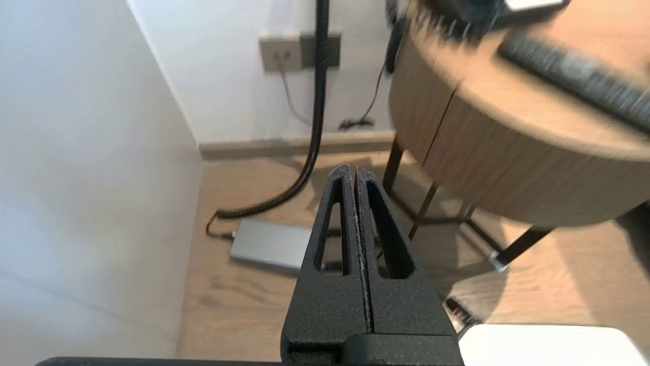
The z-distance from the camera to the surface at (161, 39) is 26.8 inches.
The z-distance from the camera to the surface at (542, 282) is 33.1 inches.
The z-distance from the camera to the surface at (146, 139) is 26.3 inches.
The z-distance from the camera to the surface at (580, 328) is 20.8 inches.
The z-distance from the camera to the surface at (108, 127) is 21.4 inches.
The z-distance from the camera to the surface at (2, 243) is 13.8 inches.
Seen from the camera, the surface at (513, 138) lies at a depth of 13.1 inches.
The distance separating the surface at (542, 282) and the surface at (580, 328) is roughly 13.6 inches.
